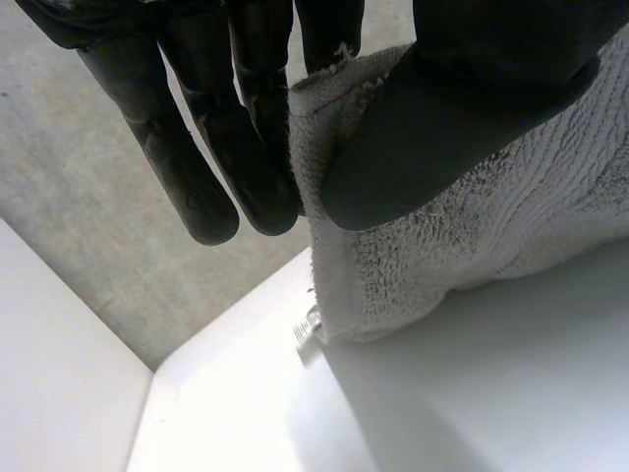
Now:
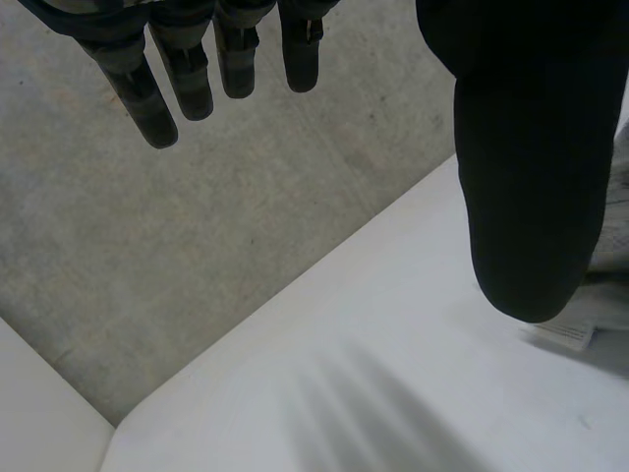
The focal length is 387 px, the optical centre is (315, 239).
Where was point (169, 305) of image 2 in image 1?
[201, 260]
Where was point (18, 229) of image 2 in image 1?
[61, 186]
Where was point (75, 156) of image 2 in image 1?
[112, 117]
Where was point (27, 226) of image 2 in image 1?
[69, 184]
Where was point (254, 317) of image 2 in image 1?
[280, 272]
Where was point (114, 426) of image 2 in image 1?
[153, 371]
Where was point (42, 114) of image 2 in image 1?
[81, 76]
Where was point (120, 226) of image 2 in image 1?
[154, 185]
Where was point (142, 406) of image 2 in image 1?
[177, 353]
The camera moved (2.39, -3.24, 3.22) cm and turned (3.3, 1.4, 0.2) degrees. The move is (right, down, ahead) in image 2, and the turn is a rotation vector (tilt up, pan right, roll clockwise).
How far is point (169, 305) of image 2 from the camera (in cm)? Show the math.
Same point in image 1: (201, 260)
Lens distortion: small
With the camera's turn undone = (201, 260) rotated by (-3.3, -1.4, -0.2) degrees = (190, 283)
Parallax in y = 283 − 305 = -22 px
Pixels from centre = 283 − 239 = 44 px
Depth = (focal length × move down − pixels from centre × move ahead) / parallax = (387 × (-3.24) − 44 × 3.22) / (-22) = (-1253.88 − 141.68) / (-22) = -1395.56 / (-22) = 63.4 cm
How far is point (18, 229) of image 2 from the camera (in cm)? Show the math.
Same point in image 1: (61, 186)
Lens distortion: small
With the camera's turn undone = (61, 186) rotated by (-3.3, -1.4, -0.2) degrees = (49, 209)
Parallax in x = 49 − 18 = 31 px
Pixels from centre = 49 − 315 = -266 px
Depth = (focal length × move right − pixels from centre × move ahead) / parallax = (387 × 2.39 − (-266) × 3.22) / 31 = (924.93 − (-856.52)) / 31 = 1781.45 / 31 = 57.5 cm
